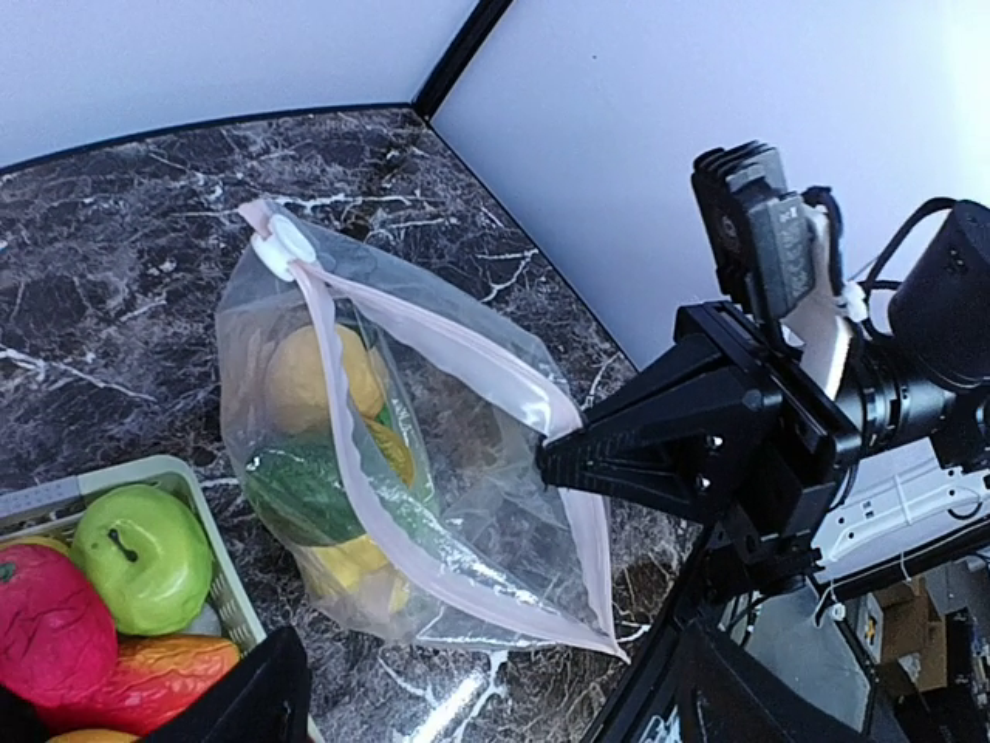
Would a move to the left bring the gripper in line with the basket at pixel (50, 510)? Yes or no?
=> yes
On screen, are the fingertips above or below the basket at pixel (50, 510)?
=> below
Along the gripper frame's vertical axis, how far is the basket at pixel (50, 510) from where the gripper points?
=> 5.8 cm down
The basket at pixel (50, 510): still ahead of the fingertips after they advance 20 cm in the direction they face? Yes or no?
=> no
